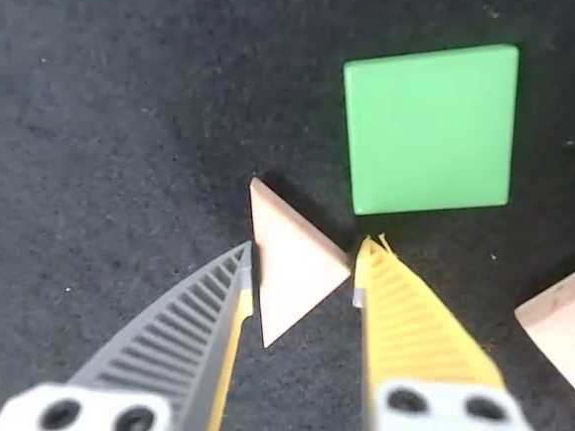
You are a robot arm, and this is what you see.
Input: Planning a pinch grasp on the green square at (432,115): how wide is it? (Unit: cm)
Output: Just about 3.3 cm.
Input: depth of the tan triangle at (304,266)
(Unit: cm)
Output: It's about 11.1 cm away.
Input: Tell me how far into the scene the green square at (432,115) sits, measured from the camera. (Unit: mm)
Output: About 93 mm.
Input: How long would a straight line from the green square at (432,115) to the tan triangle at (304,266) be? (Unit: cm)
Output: Estimated: 4.6 cm.
